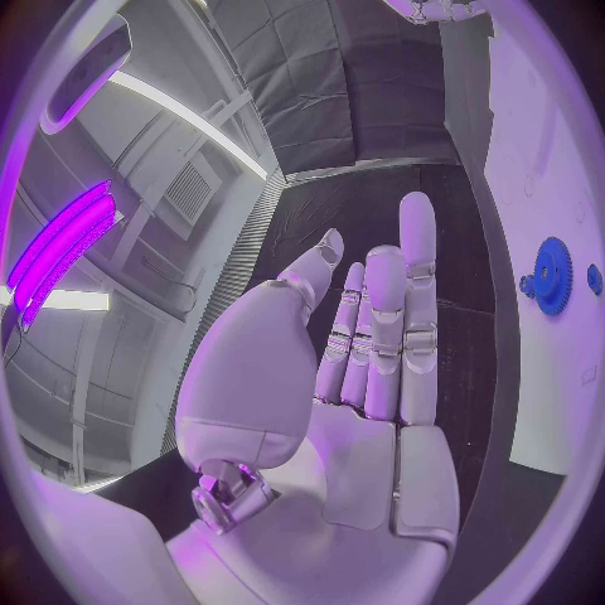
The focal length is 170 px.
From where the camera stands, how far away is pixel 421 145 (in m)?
0.709

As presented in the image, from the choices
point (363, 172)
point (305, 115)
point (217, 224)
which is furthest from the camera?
point (217, 224)

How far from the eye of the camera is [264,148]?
7.031 ft

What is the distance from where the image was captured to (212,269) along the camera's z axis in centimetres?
159.9

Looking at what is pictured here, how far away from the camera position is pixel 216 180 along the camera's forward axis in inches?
66.79

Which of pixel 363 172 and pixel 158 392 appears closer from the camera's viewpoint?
pixel 363 172

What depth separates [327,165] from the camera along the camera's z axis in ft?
3.420

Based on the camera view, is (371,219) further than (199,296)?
No

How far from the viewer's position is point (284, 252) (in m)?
1.122

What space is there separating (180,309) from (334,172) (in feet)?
5.897

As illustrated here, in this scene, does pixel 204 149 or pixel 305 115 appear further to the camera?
pixel 204 149

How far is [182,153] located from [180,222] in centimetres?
59.1

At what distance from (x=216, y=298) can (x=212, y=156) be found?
1.382 meters

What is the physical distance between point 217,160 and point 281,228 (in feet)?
4.469

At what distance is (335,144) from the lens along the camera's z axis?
2.943ft

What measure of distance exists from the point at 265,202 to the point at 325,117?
88.7 cm

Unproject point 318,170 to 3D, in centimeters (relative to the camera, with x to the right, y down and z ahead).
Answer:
(9.8, -84.4, 120.6)

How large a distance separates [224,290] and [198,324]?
1.378 feet

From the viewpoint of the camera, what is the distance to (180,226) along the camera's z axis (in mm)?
1508

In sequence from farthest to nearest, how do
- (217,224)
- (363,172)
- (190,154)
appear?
(217,224) → (190,154) → (363,172)

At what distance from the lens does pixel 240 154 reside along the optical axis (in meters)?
1.326

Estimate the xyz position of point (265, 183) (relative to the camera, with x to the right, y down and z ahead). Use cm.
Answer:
(-44.9, -107.0, 170.1)

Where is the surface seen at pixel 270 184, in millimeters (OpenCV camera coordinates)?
(-360, -970, 1568)
